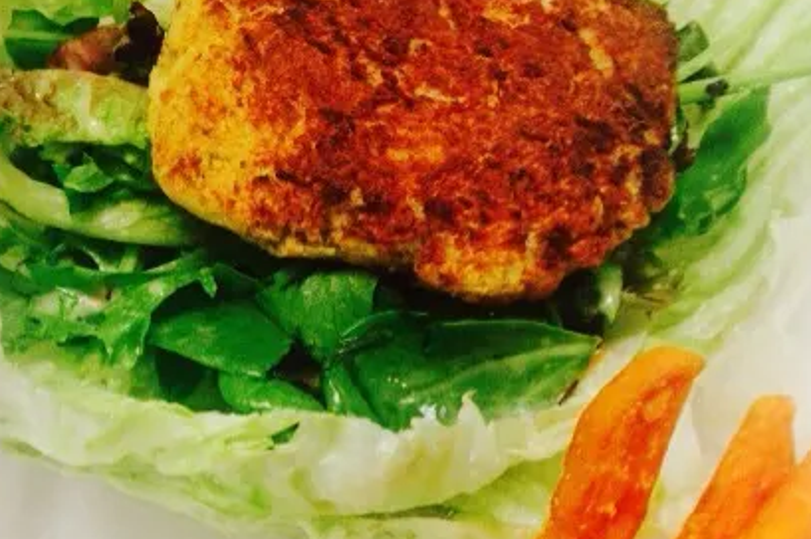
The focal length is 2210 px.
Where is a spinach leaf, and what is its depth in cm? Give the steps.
Position in the image: (461, 365)
Edge pixels: (346, 367), (591, 357)
Size in the image = √((591 - 346)² + (367 - 357)²) = 245 px
Actual size ≈ 4.0 cm
Distance = focal length × actual size / size in the image = 2210 × 4.0 / 245 = 36.1 cm
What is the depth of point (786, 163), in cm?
37.4
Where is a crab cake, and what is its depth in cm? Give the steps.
Position in the image: (411, 86)
Edge pixels: (169, 30), (665, 145)
Size in the image = √((665 - 169)² + (145 - 30)²) = 509 px
Actual size ≈ 8.2 cm
Distance = focal length × actual size / size in the image = 2210 × 8.2 / 509 = 35.6 cm
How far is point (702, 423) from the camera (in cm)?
36.5
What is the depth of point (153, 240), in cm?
36.3
